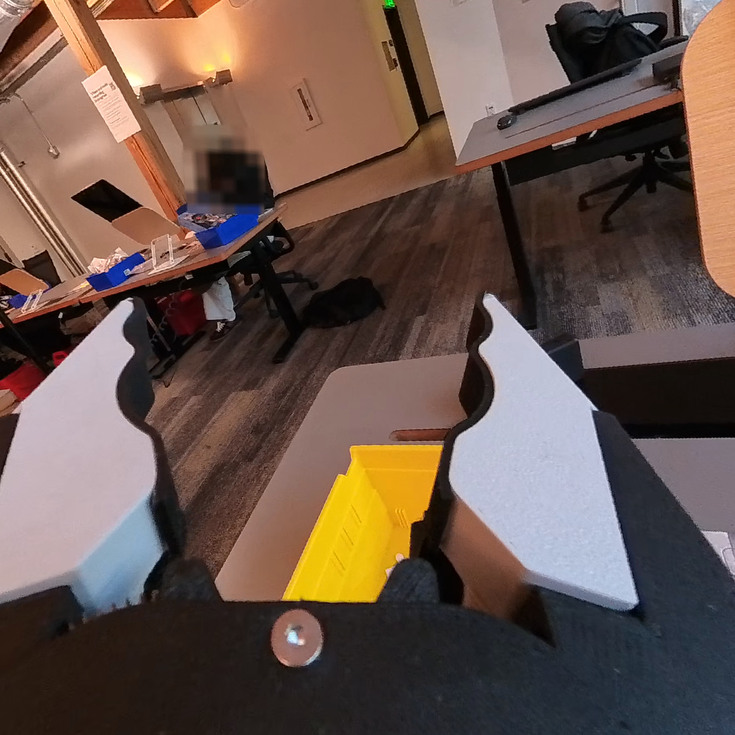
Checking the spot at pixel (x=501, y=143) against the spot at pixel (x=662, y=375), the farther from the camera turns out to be the spot at pixel (x=501, y=143).
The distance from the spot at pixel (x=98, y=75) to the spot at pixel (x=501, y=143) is 2823 millimetres.
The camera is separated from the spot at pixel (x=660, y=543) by 72 millimetres.
